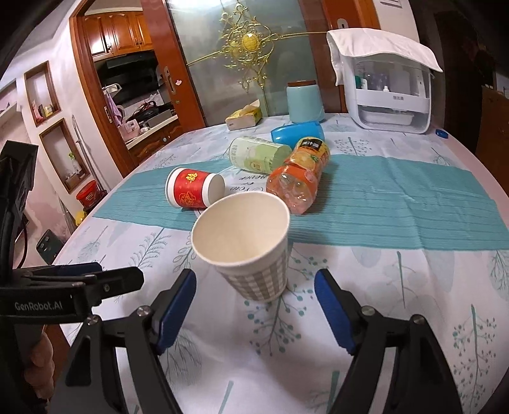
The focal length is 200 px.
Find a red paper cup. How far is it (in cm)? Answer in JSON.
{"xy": [191, 189], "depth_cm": 27.2}
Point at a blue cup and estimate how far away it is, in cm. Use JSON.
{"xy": [303, 94], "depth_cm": 45.9}
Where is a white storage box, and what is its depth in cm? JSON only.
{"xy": [387, 82], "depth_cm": 32.9}
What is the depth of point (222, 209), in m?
0.161
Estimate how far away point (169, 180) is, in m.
0.282
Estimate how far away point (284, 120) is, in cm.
59.3
